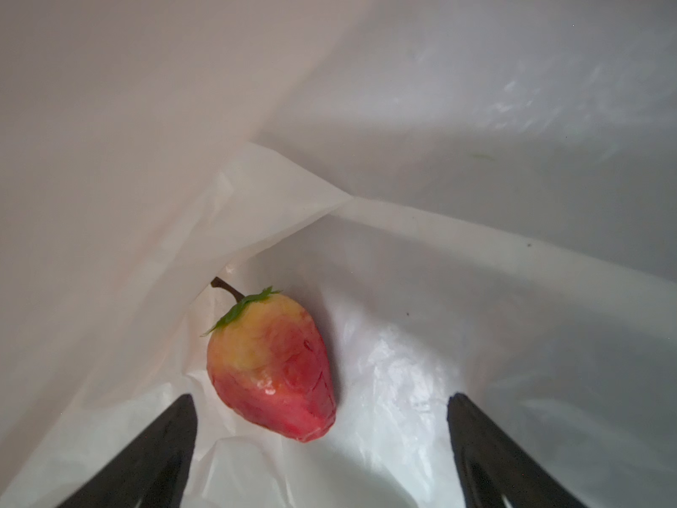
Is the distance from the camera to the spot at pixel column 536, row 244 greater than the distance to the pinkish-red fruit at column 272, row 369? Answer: No.
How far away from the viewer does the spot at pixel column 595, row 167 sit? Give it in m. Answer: Approx. 0.086 m.
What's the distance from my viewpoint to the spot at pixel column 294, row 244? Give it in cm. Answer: Approx. 15.8 cm.
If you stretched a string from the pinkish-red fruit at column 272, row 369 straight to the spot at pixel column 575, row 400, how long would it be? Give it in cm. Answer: Approx. 10.8 cm.
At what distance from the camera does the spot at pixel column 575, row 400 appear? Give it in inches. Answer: Approx. 3.7 in.
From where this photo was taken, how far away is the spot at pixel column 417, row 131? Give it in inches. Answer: Approx. 4.5 in.
